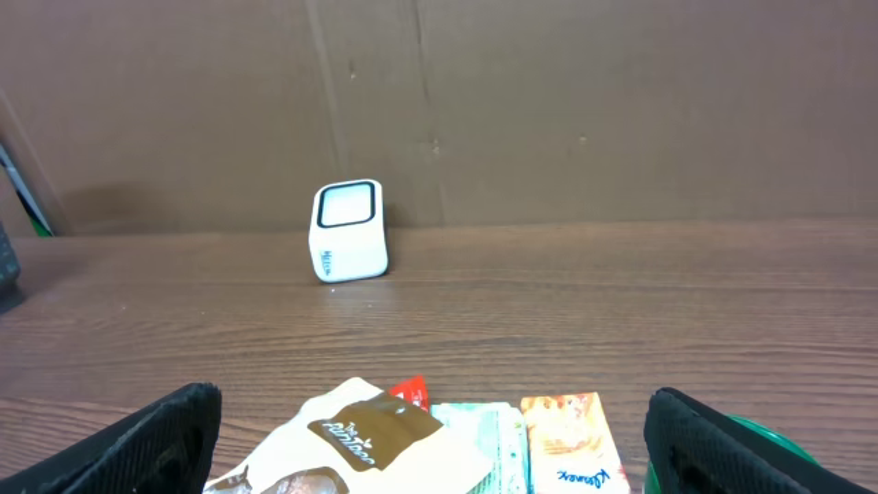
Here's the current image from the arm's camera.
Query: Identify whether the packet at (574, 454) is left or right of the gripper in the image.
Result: Right.
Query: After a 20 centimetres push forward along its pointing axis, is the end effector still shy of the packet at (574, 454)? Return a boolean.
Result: False
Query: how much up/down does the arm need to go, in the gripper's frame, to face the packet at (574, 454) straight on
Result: 15 centimetres down.
